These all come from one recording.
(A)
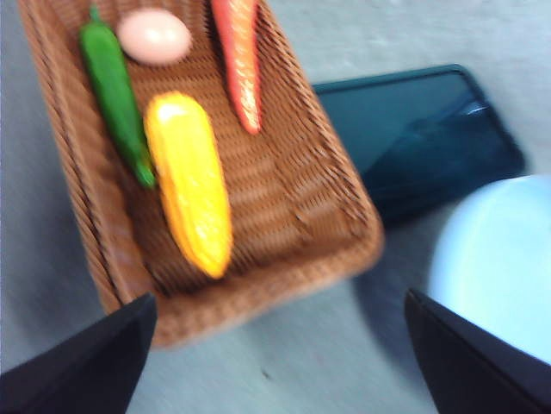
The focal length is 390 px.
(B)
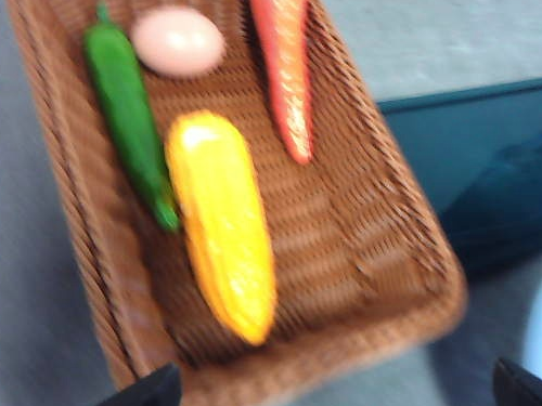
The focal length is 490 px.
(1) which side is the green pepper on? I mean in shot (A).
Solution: Left
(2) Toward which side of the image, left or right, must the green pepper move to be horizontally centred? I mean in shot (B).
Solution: Right
